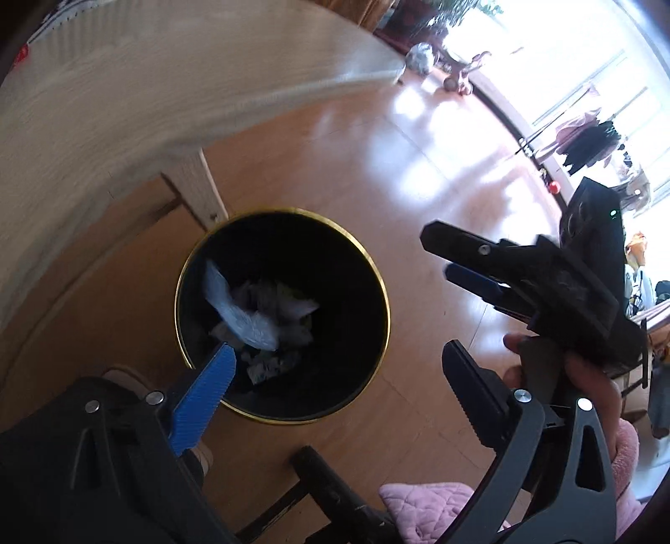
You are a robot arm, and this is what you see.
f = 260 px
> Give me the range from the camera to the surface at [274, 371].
36.9 cm, roughly.
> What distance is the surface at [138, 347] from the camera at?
35.7 cm or so.
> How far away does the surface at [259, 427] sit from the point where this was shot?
It's 41.1 cm away.
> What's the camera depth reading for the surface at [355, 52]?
Close to 14.8 cm.
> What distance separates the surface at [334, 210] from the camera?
About 65.0 cm.
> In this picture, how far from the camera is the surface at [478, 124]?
About 161.6 cm.
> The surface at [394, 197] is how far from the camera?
It's roughly 77.4 cm from the lens.
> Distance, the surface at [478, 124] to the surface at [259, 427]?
Straight line: 231.2 cm.
